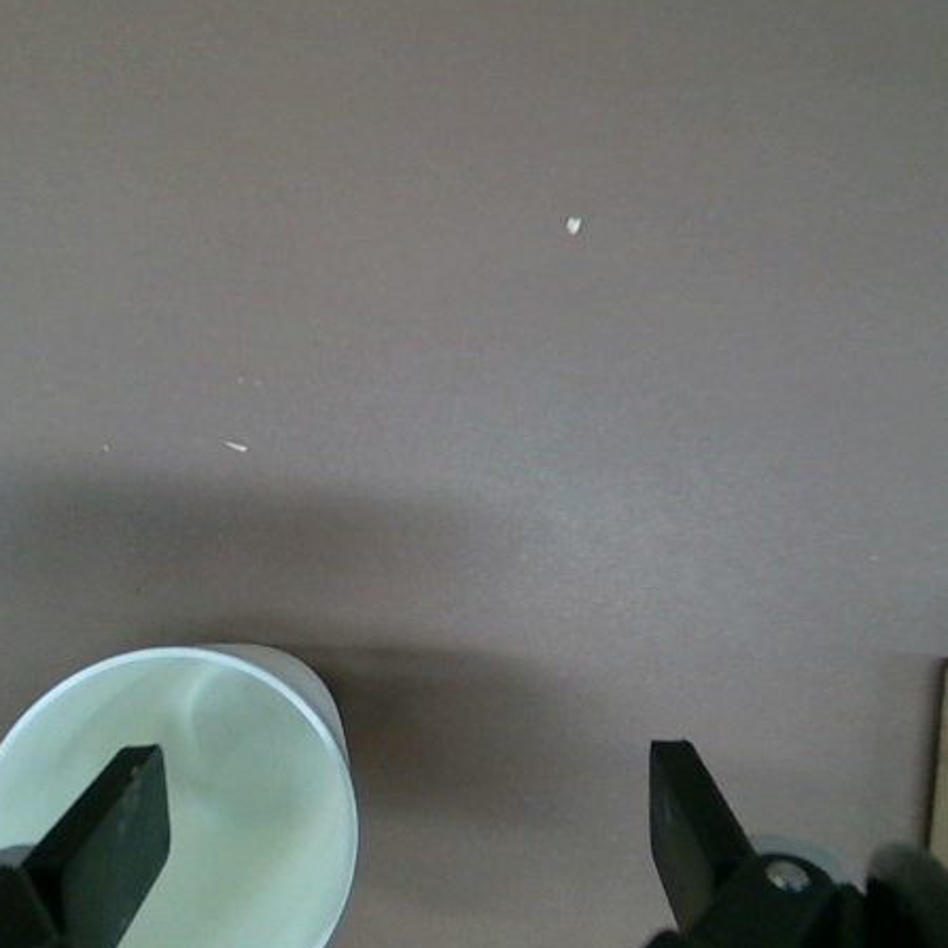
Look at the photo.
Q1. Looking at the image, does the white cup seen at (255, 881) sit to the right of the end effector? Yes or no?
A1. No.

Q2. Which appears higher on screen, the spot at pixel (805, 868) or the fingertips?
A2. The fingertips.

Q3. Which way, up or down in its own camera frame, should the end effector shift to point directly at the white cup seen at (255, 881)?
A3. Down.

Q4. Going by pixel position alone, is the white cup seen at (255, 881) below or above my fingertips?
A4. Below.

